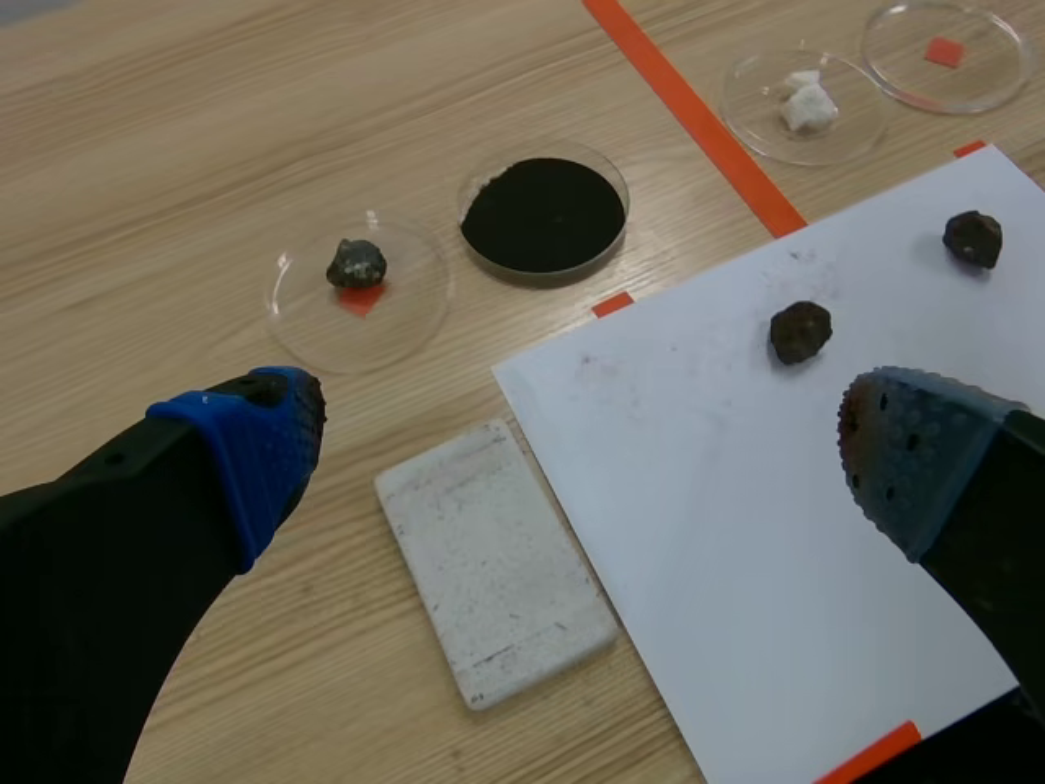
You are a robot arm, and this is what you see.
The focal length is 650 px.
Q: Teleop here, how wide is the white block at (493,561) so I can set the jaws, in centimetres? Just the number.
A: 6.2
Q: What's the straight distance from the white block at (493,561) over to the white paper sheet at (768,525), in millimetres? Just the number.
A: 113
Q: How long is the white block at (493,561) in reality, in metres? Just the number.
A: 0.101
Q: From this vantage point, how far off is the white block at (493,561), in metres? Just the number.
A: 0.250
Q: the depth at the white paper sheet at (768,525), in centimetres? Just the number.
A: 26.2
